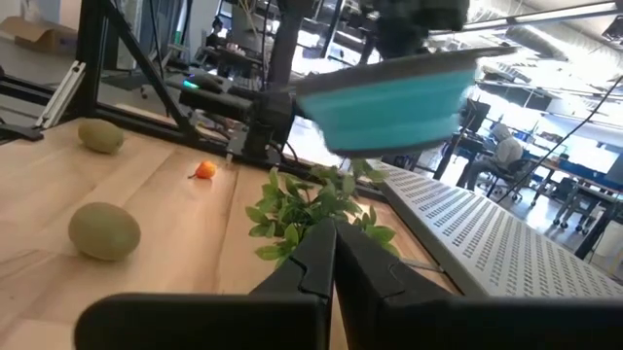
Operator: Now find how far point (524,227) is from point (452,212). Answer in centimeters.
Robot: That's roughly 12.5 centimeters.
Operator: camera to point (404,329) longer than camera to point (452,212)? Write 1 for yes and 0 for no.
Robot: 0
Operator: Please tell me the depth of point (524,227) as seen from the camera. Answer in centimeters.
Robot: It's 39.6 centimeters away.
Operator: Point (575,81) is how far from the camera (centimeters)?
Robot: Around 420.1 centimeters.
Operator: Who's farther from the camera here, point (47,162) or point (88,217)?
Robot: It would be point (47,162).
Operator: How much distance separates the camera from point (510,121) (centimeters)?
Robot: Roughly 454.1 centimeters from the viewpoint.
